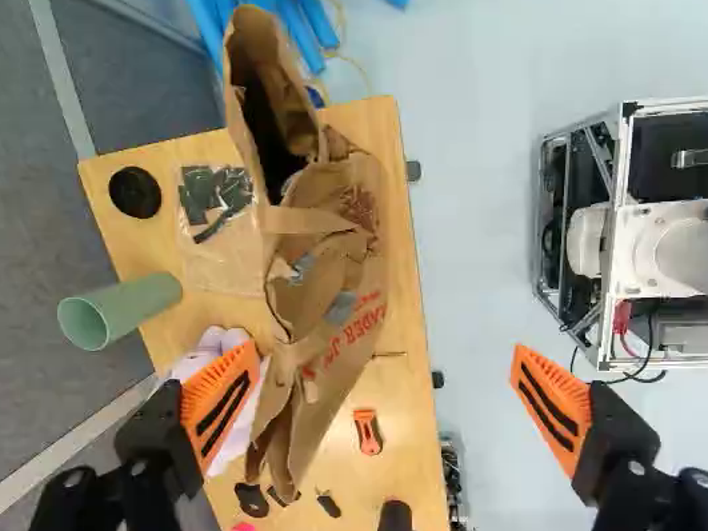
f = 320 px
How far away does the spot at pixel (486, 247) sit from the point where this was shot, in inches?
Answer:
Approx. 45.4 in.
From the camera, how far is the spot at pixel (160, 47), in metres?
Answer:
Approx. 0.936 m.
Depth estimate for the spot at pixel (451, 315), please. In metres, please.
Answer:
Approx. 1.250 m.
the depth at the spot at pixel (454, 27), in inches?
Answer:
Approx. 40.0 in.
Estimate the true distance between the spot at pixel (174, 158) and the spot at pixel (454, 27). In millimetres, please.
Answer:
Approx. 955 mm.
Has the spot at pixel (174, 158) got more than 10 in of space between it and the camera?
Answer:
Yes.
